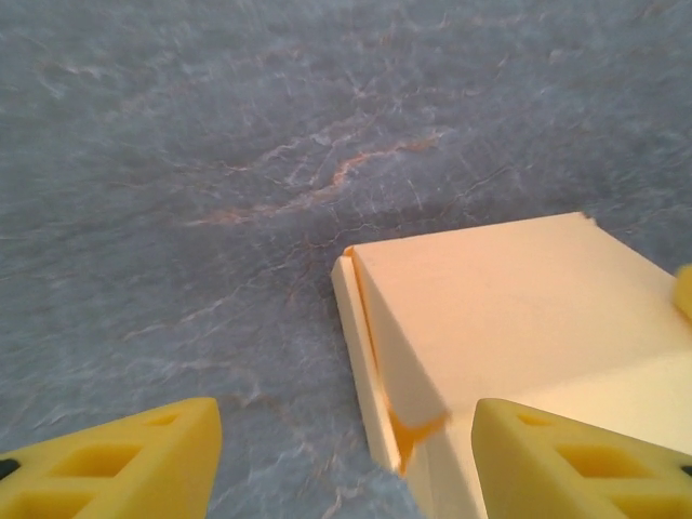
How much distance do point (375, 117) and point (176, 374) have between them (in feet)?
0.669

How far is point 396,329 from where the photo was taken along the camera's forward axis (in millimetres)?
174

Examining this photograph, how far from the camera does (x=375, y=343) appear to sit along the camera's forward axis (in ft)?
0.642

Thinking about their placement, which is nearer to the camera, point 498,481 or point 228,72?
point 498,481

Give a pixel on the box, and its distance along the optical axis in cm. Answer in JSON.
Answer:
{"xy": [519, 314], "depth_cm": 18.0}

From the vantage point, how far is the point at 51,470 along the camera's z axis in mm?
63

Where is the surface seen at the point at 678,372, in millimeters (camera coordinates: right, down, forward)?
(127, 42, 158)

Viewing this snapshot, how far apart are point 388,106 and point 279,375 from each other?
0.634 feet

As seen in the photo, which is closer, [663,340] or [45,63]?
[663,340]

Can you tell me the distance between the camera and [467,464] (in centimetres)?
13.3

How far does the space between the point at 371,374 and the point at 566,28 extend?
0.343 m

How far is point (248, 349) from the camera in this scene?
0.751 ft

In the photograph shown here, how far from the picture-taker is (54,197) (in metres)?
0.233

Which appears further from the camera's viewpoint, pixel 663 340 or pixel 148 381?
pixel 148 381

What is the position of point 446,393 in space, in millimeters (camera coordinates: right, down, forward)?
(36, 45, 145)

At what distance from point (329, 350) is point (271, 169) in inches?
4.57

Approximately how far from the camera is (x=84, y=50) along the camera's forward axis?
0.865ft

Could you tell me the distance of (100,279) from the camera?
0.225 meters
